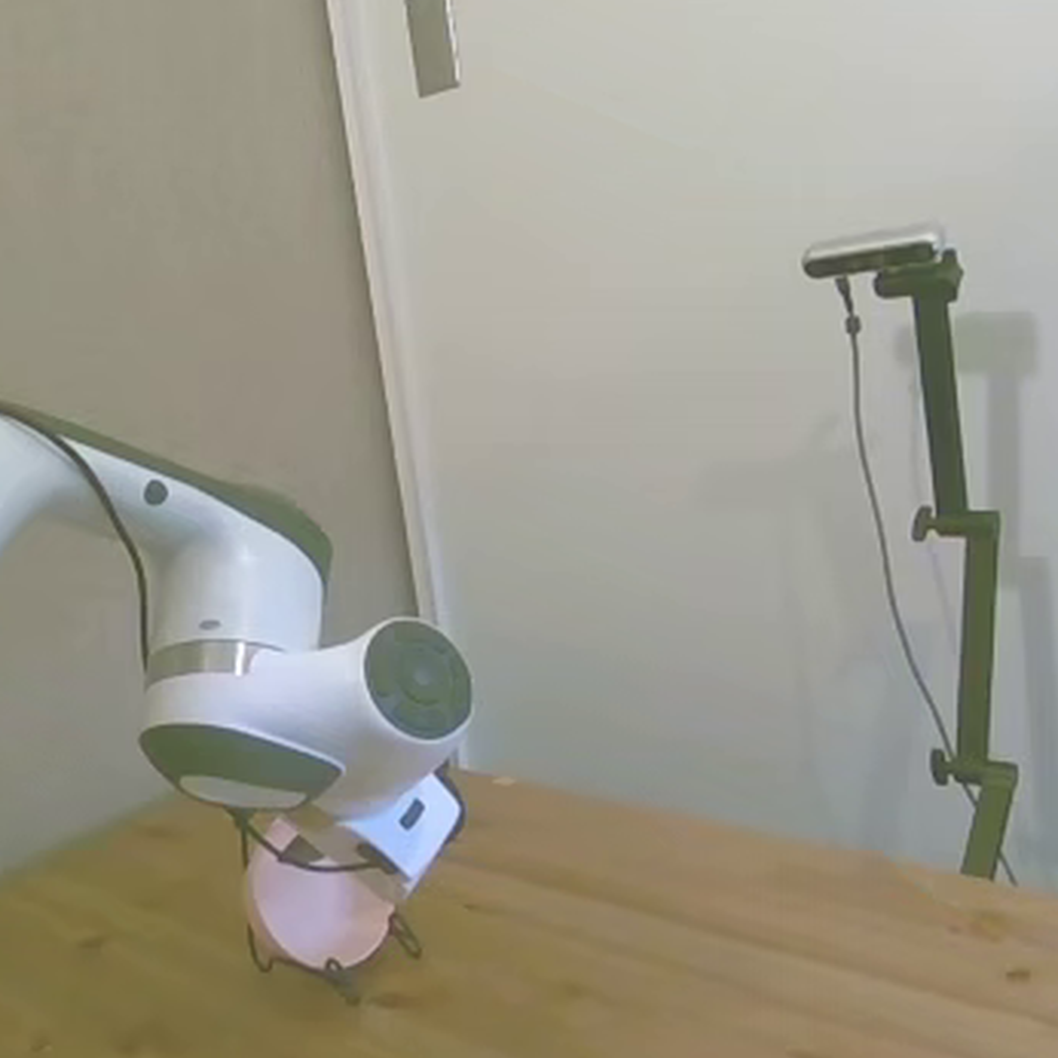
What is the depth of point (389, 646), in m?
0.64
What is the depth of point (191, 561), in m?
0.67
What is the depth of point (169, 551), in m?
0.68
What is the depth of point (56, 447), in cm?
58.4
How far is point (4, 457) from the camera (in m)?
0.55
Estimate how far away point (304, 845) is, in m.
0.87
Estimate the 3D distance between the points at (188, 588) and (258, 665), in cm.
6.5
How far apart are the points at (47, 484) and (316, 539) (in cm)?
17.4
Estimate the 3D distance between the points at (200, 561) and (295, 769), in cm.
12.9
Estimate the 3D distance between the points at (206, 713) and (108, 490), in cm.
12.5
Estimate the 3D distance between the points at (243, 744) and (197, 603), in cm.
8.5
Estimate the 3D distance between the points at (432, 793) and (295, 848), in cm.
15.4
